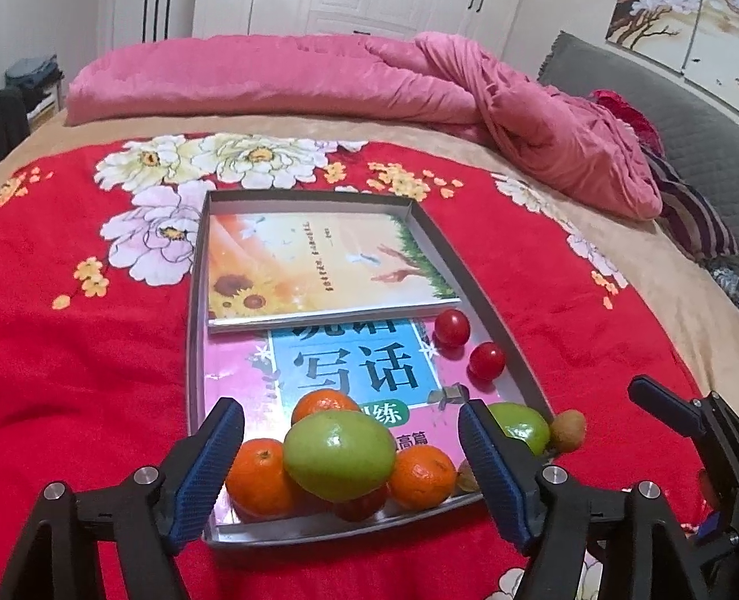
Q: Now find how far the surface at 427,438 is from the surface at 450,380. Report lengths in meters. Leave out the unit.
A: 0.054
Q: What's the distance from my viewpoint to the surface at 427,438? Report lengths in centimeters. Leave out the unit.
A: 21.3
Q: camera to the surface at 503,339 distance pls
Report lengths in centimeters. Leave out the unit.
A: 26.5
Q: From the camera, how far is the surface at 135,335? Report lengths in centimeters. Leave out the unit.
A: 20.5
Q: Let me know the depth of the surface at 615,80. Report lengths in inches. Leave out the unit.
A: 48.1
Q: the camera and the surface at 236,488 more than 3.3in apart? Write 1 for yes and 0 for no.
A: 1
